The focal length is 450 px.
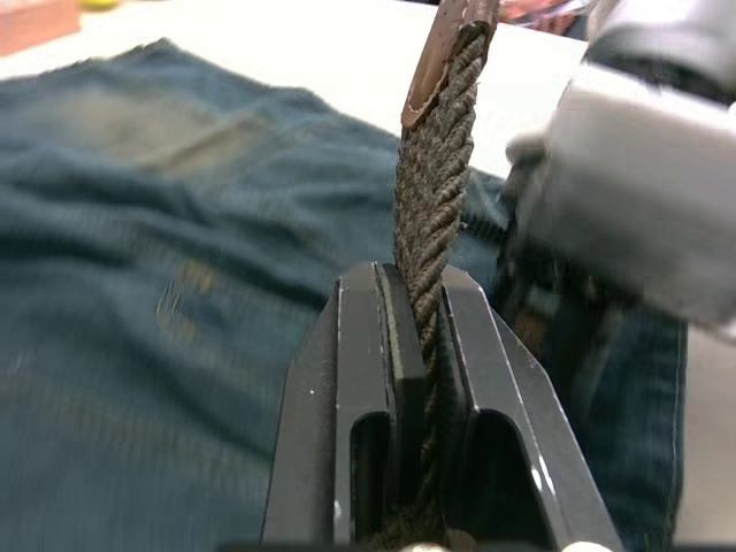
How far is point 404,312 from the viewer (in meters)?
0.07

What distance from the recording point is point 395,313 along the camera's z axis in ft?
0.23

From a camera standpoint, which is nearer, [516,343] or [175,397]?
[516,343]

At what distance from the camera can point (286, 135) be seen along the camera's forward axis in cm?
37.0

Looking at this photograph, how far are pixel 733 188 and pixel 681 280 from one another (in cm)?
2.1

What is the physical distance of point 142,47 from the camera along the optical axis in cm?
46.3

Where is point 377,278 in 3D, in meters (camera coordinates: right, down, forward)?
(0.002, 0.000, 0.080)

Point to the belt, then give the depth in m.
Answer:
(443, 148), 0.078 m

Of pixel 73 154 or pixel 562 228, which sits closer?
pixel 562 228

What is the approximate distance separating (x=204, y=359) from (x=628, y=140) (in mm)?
181

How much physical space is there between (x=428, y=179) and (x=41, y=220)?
9.18 inches

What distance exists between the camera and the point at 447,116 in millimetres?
79

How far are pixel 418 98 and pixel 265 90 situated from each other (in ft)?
1.26

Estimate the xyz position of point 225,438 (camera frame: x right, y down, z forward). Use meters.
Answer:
(-0.056, 0.065, 0.183)

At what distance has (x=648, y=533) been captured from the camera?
165 mm

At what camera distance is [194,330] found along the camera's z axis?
0.21 m

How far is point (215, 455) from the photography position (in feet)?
0.59

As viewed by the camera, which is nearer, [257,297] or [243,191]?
[257,297]
